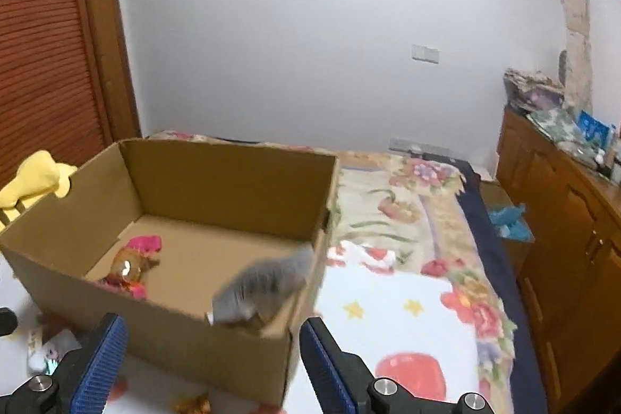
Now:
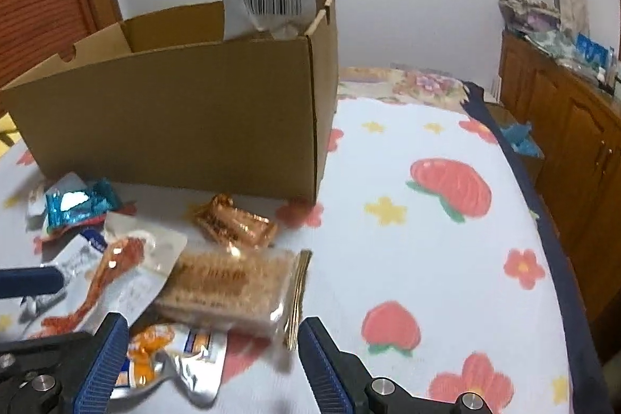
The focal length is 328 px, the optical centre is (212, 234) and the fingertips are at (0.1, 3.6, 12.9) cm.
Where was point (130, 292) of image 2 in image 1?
out of view
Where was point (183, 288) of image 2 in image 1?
out of view
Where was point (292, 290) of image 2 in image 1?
out of view
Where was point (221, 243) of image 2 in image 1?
out of view
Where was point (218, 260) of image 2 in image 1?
out of view
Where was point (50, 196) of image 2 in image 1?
[49, 356]
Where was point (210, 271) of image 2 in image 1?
out of view
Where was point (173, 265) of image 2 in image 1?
out of view
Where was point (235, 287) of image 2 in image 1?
out of view
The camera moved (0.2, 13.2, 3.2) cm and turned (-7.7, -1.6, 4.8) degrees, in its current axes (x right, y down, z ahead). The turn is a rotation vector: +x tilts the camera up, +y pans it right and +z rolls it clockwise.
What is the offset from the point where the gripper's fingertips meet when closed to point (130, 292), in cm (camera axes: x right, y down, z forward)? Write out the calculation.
Same point in image 1: out of view, so can't triangulate
Depth by eye ≈ 17.5 cm
Right of the camera ≈ -4.5 cm
Down from the camera ≈ 3.2 cm
From the fingertips = (right, down, depth) - fingertips = (-4.5, 3.2, 17.5) - (0.1, 3.6, 12.9) = (-4.6, -0.4, 4.6) cm
If I closed now, would that point be between the fingertips? no
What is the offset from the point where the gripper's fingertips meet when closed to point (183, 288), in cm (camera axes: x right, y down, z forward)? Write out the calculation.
Same point in image 1: out of view, so can't triangulate
Depth by eye ≈ 17.4 cm
Right of the camera = (x - centre x) * depth / focal length = (183 - 212) * 17.4 / 328 = -1.5 cm
Down from the camera = (y - centre y) * depth / focal length = (288 - 234) * 17.4 / 328 = 2.9 cm
From the fingertips = (right, down, depth) - fingertips = (-1.5, 2.9, 17.4) - (0.1, 3.6, 12.9) = (-1.6, -0.7, 4.5) cm
If I closed now, would that point be between the fingertips? no
